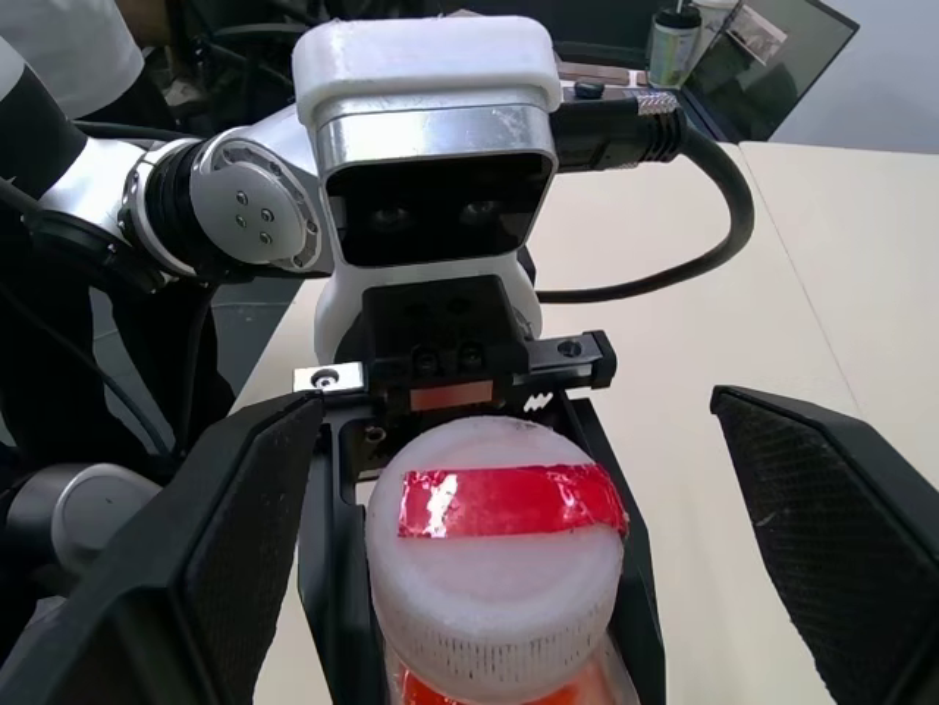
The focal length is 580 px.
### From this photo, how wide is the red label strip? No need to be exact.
1 centimetre

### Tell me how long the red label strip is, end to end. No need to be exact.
4 centimetres

